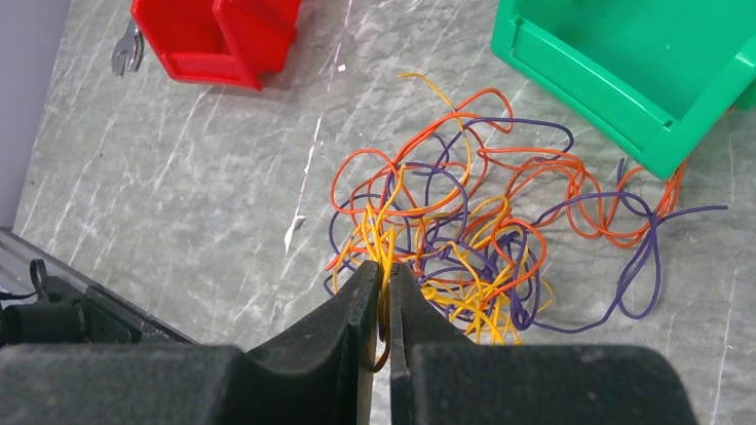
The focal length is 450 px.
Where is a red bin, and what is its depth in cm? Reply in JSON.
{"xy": [236, 14], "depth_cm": 32.4}
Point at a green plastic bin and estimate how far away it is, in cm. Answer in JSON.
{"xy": [659, 46], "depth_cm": 24.0}
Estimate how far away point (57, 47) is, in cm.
65.0
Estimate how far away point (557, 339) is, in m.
0.25
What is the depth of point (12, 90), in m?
0.61
